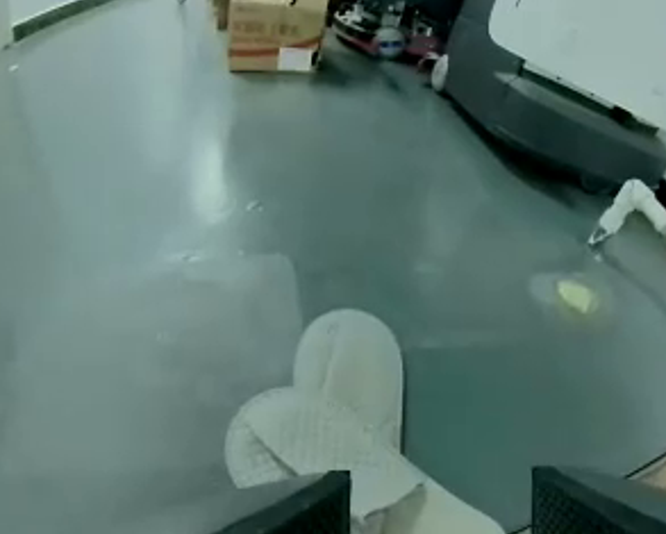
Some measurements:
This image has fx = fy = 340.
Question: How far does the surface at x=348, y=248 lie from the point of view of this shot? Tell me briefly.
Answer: Maybe 50.5 cm.

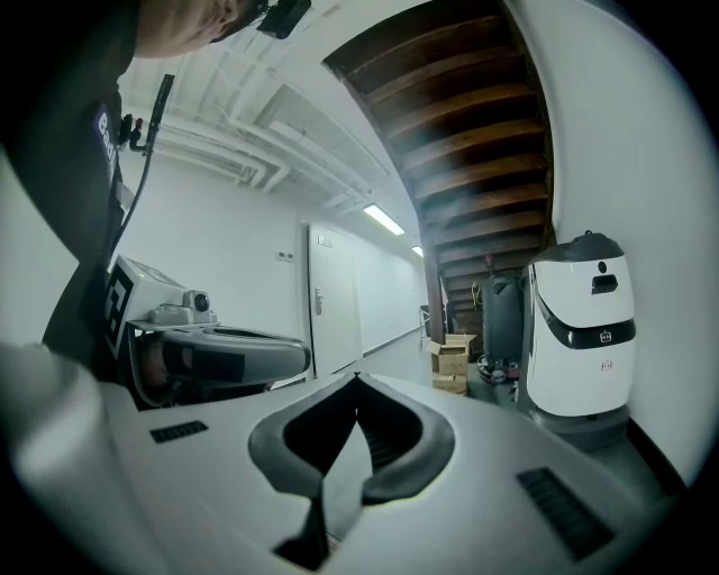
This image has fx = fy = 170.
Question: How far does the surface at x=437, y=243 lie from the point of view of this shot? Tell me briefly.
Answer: Maybe 167.5 cm.

